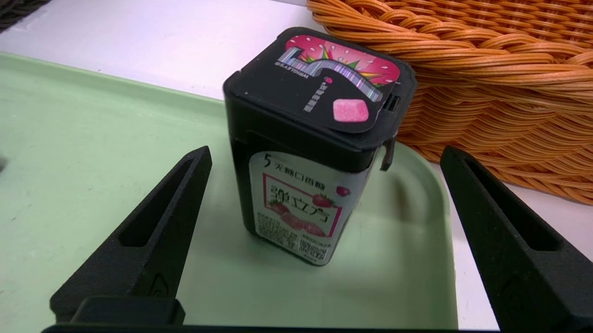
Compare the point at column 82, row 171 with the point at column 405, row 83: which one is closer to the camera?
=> the point at column 405, row 83
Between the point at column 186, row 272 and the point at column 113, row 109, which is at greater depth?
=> the point at column 113, row 109
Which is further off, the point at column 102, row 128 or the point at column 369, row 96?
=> the point at column 102, row 128
